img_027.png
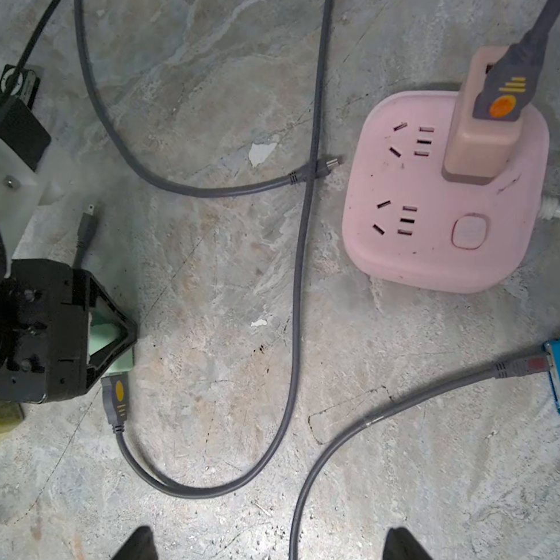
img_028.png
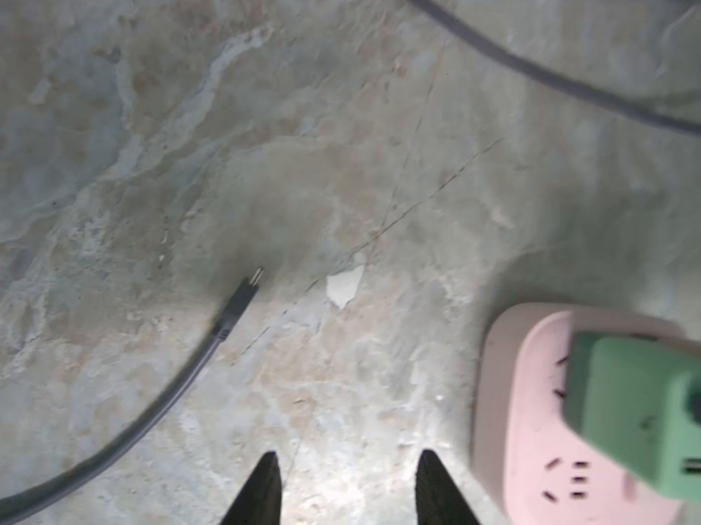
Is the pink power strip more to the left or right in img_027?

right

